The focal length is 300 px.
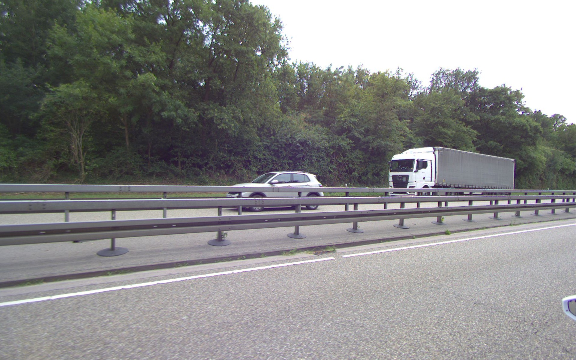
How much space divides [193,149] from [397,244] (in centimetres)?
1962

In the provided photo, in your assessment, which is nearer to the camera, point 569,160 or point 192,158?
point 192,158

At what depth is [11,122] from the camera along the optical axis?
1915cm

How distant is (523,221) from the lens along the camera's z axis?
39.2 feet

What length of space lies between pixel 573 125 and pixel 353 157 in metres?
74.2

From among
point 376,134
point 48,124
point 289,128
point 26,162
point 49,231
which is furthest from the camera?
point 376,134

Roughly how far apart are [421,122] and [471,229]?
3617 cm

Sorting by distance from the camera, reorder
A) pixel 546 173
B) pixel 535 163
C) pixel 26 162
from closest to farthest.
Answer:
pixel 26 162, pixel 535 163, pixel 546 173

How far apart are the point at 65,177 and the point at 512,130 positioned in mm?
53891

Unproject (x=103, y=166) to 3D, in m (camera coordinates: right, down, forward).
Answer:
(-12.61, -0.99, 19.99)

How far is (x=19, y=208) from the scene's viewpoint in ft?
15.6

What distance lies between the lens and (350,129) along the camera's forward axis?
31031 mm

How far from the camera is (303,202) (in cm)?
748

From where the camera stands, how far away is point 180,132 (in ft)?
80.2

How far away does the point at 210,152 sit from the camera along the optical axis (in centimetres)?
2393

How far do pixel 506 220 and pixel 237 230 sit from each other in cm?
1053

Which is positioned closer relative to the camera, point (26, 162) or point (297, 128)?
point (26, 162)

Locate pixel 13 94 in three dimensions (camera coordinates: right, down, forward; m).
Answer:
(-15.70, -4.79, 16.73)

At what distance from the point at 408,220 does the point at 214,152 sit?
17.7 metres

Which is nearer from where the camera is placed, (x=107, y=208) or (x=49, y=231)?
(x=49, y=231)

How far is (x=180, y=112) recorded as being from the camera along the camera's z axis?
1959cm

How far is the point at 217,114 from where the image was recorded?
65.9 feet

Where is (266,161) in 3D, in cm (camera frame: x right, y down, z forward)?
(-220, -180, 2730)
